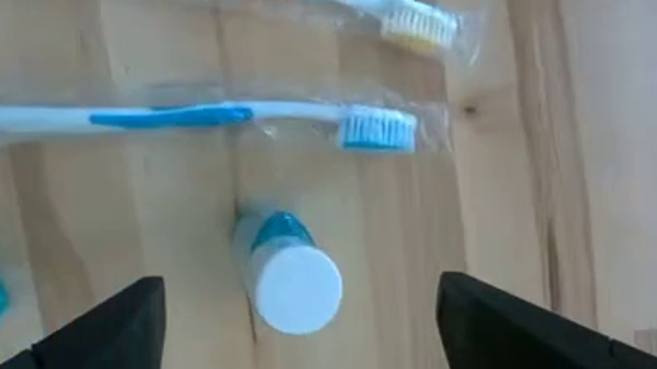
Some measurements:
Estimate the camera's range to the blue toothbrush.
approximately 8.5 inches

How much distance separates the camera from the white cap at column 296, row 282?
approximately 5.5 inches

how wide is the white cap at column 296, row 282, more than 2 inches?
no

